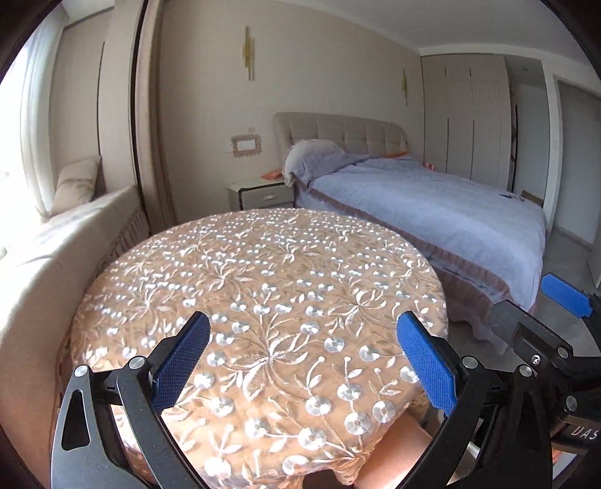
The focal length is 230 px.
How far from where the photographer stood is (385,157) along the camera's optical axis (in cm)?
247.9

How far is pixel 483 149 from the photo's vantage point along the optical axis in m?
2.224

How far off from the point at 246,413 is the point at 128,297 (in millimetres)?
322

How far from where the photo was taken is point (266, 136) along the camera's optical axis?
193.9 centimetres

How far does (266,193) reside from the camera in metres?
1.746

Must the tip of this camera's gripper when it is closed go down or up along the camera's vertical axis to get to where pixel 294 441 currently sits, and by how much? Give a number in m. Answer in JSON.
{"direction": "down", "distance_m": 0.131}

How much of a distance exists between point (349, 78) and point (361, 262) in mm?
2618

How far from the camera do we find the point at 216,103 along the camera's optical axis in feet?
5.198

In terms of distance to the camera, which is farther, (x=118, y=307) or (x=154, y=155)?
(x=154, y=155)

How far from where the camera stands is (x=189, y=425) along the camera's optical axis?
159mm

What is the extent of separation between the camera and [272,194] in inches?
69.83

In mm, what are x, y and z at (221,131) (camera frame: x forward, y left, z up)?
(1723, 688, 1042)

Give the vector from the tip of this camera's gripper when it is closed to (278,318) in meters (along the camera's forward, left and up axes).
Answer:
(0.180, 0.031, -0.057)

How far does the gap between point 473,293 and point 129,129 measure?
2097 millimetres

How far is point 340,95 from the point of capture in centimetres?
210.8

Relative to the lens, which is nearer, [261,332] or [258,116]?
[261,332]

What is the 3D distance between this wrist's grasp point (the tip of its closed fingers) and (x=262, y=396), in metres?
0.138

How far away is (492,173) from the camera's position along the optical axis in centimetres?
223.1

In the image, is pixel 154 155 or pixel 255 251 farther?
pixel 154 155

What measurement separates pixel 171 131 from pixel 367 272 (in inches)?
75.18

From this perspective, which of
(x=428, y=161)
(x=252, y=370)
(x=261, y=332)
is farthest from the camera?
(x=428, y=161)

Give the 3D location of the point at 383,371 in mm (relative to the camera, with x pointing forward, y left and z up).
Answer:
(216, -89, -130)

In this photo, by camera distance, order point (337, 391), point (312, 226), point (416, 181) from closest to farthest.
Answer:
1. point (337, 391)
2. point (312, 226)
3. point (416, 181)

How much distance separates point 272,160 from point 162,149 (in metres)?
1.030

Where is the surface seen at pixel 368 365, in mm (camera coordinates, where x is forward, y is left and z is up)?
(229, -75, -126)

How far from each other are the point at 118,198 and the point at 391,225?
1361 millimetres

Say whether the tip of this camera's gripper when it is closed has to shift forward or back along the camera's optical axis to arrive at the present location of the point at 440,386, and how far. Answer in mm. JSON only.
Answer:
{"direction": "back", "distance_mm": 68}
